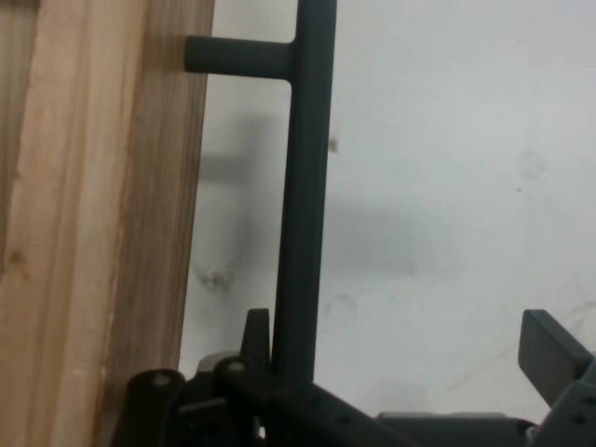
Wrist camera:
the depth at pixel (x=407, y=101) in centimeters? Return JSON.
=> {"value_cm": 28.3}
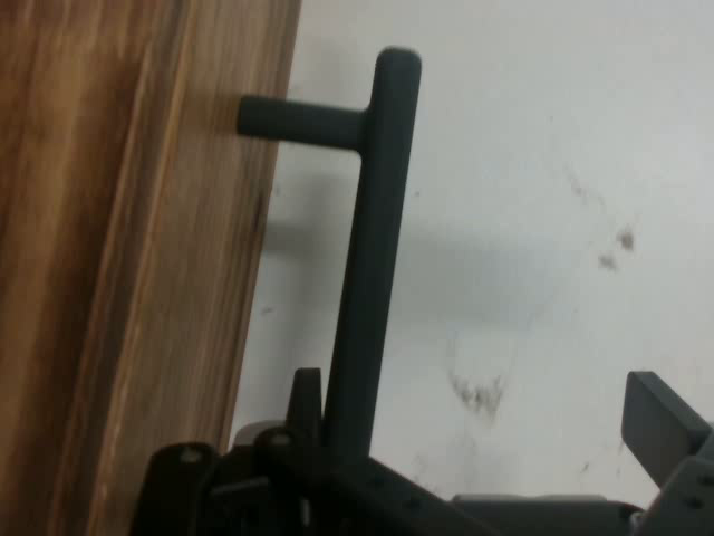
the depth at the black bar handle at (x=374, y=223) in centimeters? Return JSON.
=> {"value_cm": 20.1}
